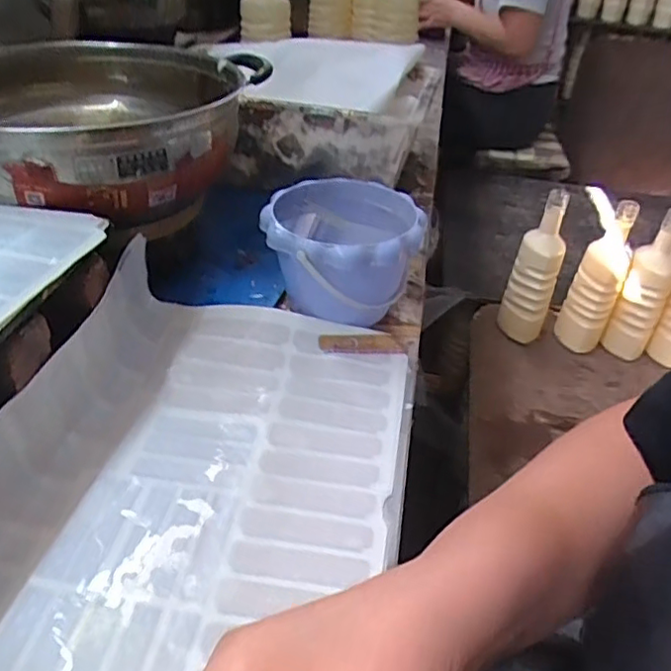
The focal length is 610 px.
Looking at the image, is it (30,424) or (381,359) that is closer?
(30,424)

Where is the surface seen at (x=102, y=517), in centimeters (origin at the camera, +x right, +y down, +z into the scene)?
(-16.7, 13.0, 43.9)

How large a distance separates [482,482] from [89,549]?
1.905 feet

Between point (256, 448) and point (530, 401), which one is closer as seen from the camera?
point (256, 448)

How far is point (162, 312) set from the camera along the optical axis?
2.037 feet

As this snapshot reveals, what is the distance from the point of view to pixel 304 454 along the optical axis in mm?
494

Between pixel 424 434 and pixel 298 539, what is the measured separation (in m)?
0.70

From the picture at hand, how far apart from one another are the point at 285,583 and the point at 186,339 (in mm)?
270

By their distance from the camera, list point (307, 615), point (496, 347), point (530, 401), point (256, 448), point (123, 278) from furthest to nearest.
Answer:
point (496, 347)
point (530, 401)
point (123, 278)
point (256, 448)
point (307, 615)

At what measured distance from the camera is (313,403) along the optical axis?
543 millimetres

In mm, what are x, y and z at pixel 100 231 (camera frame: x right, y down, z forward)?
(-189, -84, 491)

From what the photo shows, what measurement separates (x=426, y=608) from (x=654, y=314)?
0.97 m

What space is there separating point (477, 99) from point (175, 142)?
6.785 feet

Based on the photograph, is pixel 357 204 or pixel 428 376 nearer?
pixel 357 204

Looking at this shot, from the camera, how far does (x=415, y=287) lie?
27.88 inches

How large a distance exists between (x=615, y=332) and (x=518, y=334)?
173 mm

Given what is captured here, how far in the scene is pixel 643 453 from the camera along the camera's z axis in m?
0.32

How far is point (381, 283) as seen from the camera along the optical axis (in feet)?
1.87

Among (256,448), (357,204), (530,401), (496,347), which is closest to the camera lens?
(256,448)

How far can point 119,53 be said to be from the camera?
0.75 meters

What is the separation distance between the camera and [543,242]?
1021mm

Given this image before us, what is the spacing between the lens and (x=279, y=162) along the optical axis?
33.53 inches

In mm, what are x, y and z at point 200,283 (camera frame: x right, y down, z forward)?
(-151, -58, 685)
